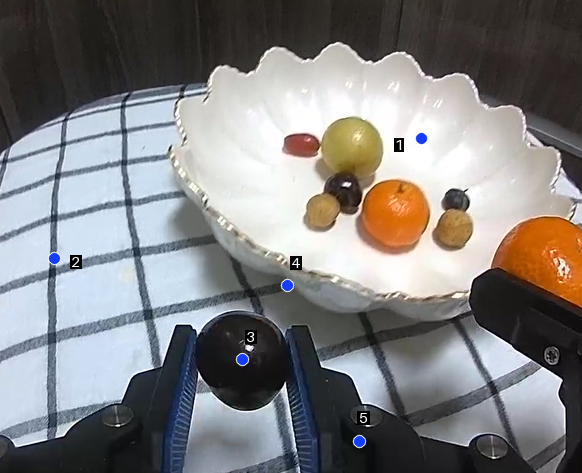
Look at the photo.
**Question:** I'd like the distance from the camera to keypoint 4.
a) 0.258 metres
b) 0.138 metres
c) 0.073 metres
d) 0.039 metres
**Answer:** a) 0.258 metres

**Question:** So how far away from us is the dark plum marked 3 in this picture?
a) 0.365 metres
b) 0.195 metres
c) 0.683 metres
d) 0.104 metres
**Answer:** d) 0.104 metres

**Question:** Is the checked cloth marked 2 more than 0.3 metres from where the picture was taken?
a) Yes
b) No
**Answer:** b) No

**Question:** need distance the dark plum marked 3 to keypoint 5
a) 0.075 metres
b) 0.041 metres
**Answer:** b) 0.041 metres

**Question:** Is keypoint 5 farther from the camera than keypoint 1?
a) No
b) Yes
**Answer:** a) No

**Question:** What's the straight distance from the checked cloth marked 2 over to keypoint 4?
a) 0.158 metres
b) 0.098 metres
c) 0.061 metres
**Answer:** a) 0.158 metres

